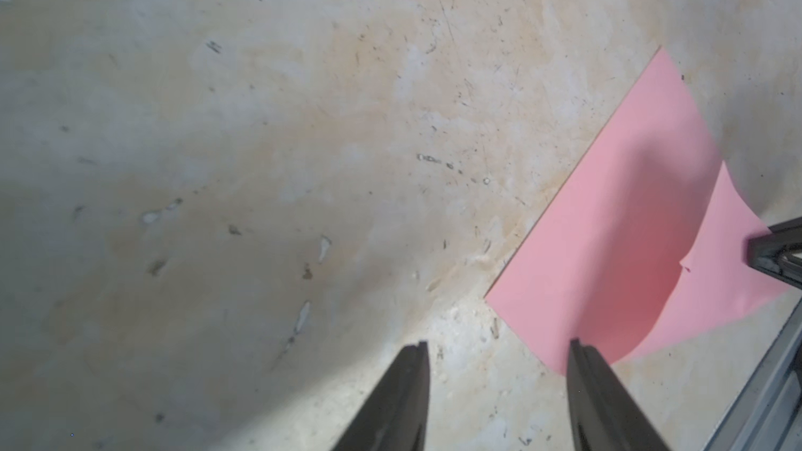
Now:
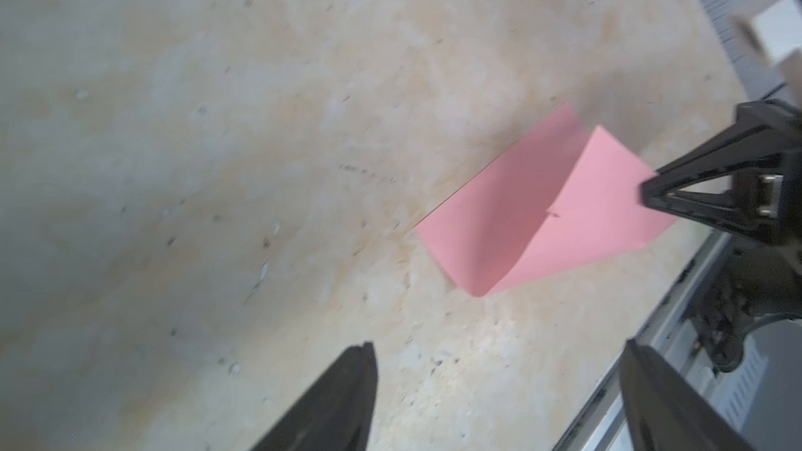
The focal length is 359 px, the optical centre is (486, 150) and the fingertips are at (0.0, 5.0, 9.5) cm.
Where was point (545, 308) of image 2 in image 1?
[651, 361]
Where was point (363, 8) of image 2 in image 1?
out of view
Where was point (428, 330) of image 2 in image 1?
[517, 398]
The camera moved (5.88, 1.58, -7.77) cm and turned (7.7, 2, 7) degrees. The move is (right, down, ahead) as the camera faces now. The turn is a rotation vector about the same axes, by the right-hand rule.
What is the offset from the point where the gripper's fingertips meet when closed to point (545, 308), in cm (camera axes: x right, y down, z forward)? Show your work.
In image 1: (651, 361)
Lens distortion: small
With the camera's turn undone = (651, 361) rotated by (-7.7, -2, -7) degrees = (679, 404)
Shift in x = 679 - 545 = 134 px
Pixels from centre = 679 - 486 = 193 px
Depth = (focal length * move right - pixels from centre * move ahead) / shift = (359 * 5.88 - 193 * (-7.77)) / 134 = (2110.92 - (-1499.61)) / 134 = 3610.53 / 134 = 26.9 cm
Right of the camera: about 4.3 cm
Down from the camera: about 11.0 cm
From the fingertips = (right, down, depth) - fingertips = (4.3, 11.0, 26.9) - (0.0, 5.0, 9.5) = (4.3, 6.0, 17.4) cm
Would the fingertips close on that exact spot? no
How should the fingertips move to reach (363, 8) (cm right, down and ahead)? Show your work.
In image 1: out of view, so can't triangulate
Depth by eye: about 25.5 cm
Right of the camera: about -8.8 cm
Down from the camera: about -9.5 cm
From the fingertips = (right, down, depth) - fingertips = (-8.8, -9.5, 25.5) - (0.0, 5.0, 9.5) = (-8.8, -14.5, 16.0) cm
Would the fingertips close on that exact spot? no
